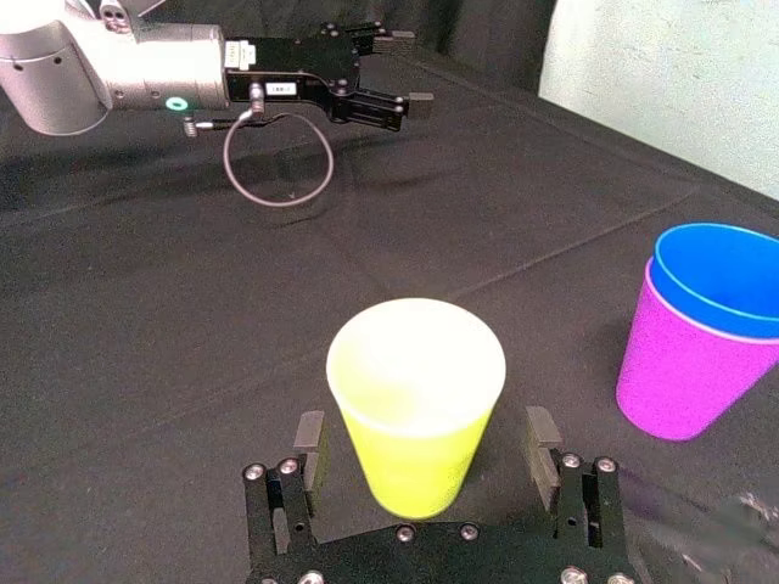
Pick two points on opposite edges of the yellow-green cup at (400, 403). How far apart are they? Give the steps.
Actual size ≈ 8.0 cm
Edge pixels: (368, 481), (443, 302)
Size in pixels = sqrt((443 - 368)^2 + (481 - 302)^2) = 194 px
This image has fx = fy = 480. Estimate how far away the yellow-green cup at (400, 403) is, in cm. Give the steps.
Distance = focal length * actual size / size in pixels = 480 * 8.0 / 194 = 19.8 cm
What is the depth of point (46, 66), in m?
0.299
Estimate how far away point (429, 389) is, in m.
0.198
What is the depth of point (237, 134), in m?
0.526
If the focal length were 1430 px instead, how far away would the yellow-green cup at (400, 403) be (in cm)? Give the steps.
Distance = focal length * actual size / size in pixels = 1430 * 8.0 / 194 = 59.0 cm
